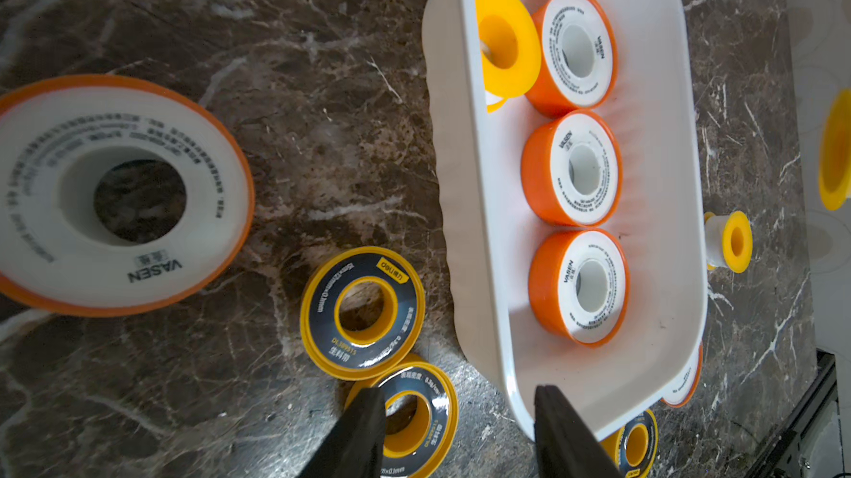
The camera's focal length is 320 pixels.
Suppose the white storage box at [663, 81] and a cup placed at the exact middle of the image trade positions. Which way does the white storage box at [663, 81] travel, right or left?
left

Would someone who claims the white storage box at [663, 81] lies left of the image centre be mistaken?
yes

